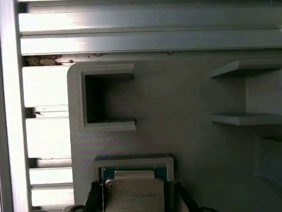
**Question:** Which is the more distant of the cpu near 134,205 and the spot at 93,128?
A. the cpu near 134,205 B. the spot at 93,128
**Answer:** A. the cpu near 134,205

**Question:** Say the depth of the grey plastic holder near 199,159.
A. 4 centimetres B. 35 centimetres C. 17 centimetres D. 8 centimetres
**Answer:** C. 17 centimetres

**Question:** Estimate depth: the spot at 51,73.
A. 36 centimetres B. 54 centimetres C. 17 centimetres D. 25 centimetres
**Answer:** C. 17 centimetres

**Question:** Straight-line distance, the cpu near 134,205 to the grey plastic holder near 199,159?
A. 6 centimetres B. 2 centimetres C. 3 centimetres
**Answer:** A. 6 centimetres

**Question:** How far is the spot at 208,75 from me, looking through this camera?
A. 10 centimetres B. 29 centimetres C. 6 centimetres D. 17 centimetres
**Answer:** D. 17 centimetres

**Question:** Compare the spot at 260,42 with the spot at 132,121: which one is closer to the camera?
A. the spot at 260,42 B. the spot at 132,121
**Answer:** B. the spot at 132,121

